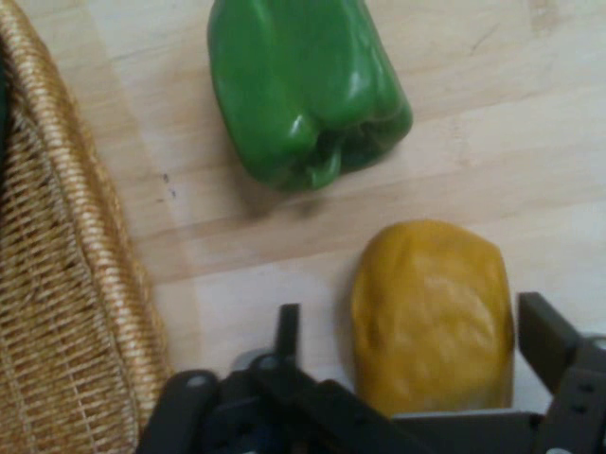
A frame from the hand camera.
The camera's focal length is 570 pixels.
* **spatial distance the spot at (547, 157) to the spot at (133, 29) (inches):** 7.9
* **green bell pepper position in the image:** (304, 86)
* **d(the spot at (482, 41), the spot at (554, 71)) (inches):** 1.3
